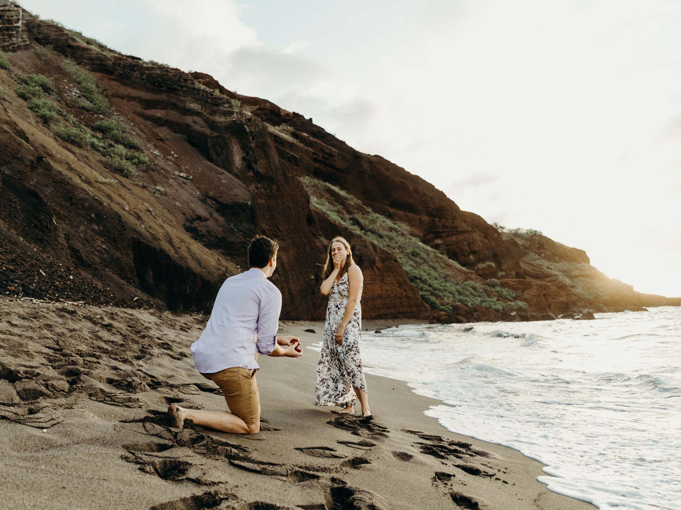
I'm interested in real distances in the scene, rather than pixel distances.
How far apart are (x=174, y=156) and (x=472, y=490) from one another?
14.6 metres

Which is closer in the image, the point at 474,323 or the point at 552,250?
the point at 474,323

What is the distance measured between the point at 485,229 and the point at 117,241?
3999 cm

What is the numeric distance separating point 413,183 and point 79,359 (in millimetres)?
40041

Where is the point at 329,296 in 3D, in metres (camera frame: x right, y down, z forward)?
(-0.12, 0.43, 4.74)

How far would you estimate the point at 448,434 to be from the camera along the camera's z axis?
13.8 ft

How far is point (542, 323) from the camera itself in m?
24.4

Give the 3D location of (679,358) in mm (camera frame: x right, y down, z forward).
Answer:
(7630, 2327, 10405)

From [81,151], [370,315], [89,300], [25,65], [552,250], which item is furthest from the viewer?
[552,250]

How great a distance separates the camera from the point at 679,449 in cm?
420

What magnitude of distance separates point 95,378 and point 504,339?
14492mm

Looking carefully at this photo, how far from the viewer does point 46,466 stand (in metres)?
1.85

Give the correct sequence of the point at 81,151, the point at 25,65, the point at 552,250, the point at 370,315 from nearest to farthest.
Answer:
the point at 81,151
the point at 25,65
the point at 370,315
the point at 552,250

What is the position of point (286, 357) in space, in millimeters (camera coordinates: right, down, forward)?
(-895, 1694, 7437)

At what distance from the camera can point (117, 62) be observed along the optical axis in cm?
1709

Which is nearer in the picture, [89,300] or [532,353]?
[89,300]

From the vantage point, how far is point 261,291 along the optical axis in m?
2.99

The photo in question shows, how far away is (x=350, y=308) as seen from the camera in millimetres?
4254

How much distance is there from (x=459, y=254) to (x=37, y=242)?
3637 cm

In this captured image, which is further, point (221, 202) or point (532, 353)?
point (221, 202)

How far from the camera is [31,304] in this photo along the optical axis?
5.65m

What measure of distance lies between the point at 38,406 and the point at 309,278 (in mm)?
13873

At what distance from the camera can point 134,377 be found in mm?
3581
